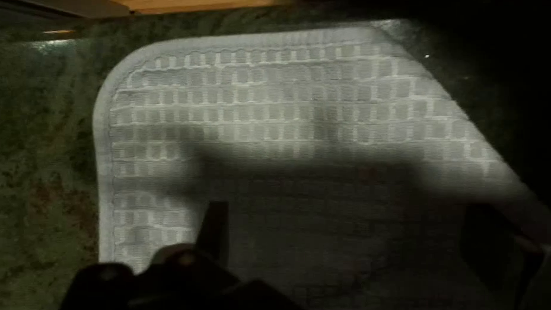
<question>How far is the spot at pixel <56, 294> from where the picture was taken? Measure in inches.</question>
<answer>roughly 14.6 in</answer>
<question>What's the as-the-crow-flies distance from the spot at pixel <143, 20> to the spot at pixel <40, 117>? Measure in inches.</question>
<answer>roughly 4.6 in</answer>
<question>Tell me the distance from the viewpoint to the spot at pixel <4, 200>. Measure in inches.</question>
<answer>roughly 14.2 in</answer>
